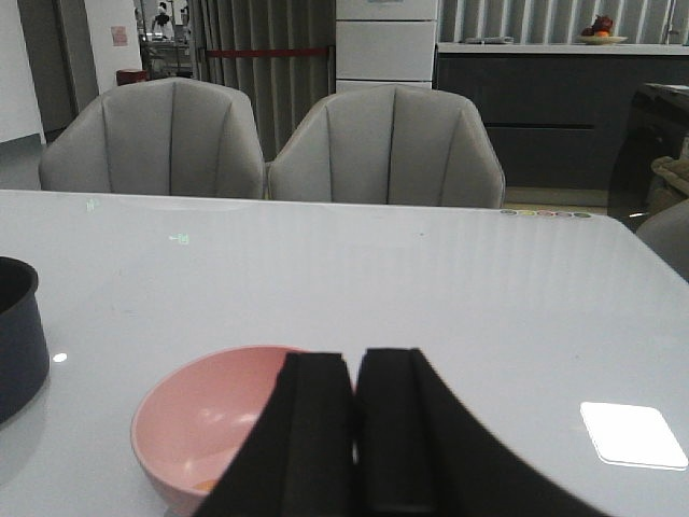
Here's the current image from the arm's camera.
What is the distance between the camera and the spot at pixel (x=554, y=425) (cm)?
39.8cm
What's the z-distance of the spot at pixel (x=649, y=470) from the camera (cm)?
36.0cm
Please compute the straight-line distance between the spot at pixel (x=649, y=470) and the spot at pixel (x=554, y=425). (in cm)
6.4cm
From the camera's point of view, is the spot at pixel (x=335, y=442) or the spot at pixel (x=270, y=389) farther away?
the spot at pixel (x=270, y=389)
